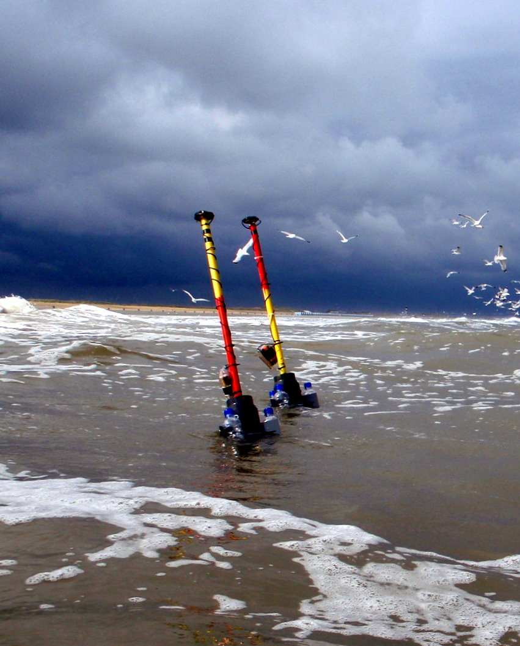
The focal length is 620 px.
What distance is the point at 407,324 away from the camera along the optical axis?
135ft

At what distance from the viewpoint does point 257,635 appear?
2879 mm

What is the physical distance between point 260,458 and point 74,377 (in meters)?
7.28

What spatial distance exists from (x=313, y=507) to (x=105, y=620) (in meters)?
2.50

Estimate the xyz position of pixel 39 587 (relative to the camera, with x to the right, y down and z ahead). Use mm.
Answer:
(-1165, 1396, 3293)

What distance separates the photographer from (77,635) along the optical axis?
2.77 m

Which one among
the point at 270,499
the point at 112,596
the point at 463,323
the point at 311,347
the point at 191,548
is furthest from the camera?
the point at 463,323

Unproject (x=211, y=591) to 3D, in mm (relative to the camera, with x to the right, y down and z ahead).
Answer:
(-261, 1451, 3369)

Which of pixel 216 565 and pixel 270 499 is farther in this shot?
pixel 270 499

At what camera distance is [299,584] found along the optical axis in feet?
11.6

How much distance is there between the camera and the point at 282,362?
12.1 meters

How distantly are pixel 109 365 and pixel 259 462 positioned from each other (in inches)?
357

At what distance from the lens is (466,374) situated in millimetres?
16062

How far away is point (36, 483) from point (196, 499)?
147cm

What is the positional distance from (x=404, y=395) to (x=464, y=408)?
1.85m

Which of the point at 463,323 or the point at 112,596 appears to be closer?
the point at 112,596

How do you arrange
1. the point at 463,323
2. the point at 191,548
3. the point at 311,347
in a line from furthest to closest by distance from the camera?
1. the point at 463,323
2. the point at 311,347
3. the point at 191,548

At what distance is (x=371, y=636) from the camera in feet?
9.66

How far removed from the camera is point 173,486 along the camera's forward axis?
5.75 meters

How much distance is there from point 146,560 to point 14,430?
15.8 feet

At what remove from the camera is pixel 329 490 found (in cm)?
570

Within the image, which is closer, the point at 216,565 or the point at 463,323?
the point at 216,565

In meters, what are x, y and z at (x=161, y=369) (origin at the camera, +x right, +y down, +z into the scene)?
(-2.39, 1.13, 15.13)
